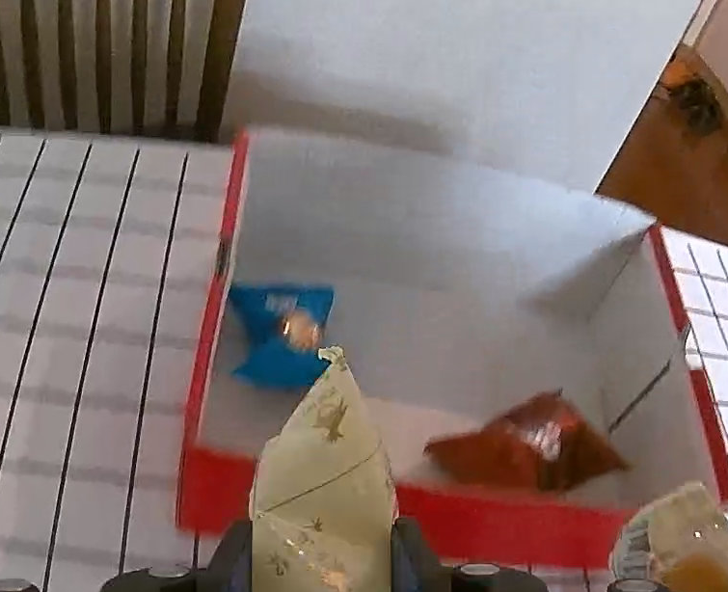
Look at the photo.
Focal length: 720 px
What is the depth value of the point at (54,182)?

~50.0 centimetres.

Which is further off, the point at (446,80) or the point at (562,563)?

The point at (446,80).

How far off is the point at (463,210) from whoever took this picture?

~46.5 centimetres.

By how much does the camera's distance to the point at (150,51) exceed its distance to the point at (576,460)?

~59.8 centimetres.

